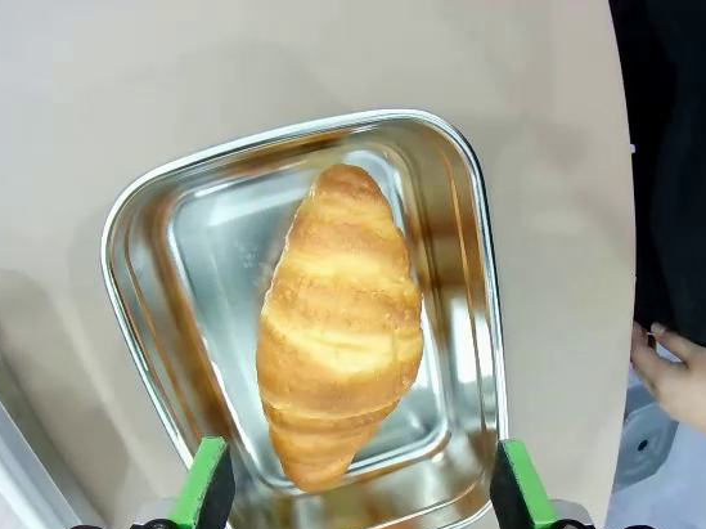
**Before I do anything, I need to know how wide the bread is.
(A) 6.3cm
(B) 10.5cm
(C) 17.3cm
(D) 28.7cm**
(A) 6.3cm

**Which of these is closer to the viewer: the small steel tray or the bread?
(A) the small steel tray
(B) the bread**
(B) the bread

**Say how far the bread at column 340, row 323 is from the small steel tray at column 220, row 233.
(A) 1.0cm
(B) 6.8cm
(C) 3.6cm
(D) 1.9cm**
(B) 6.8cm

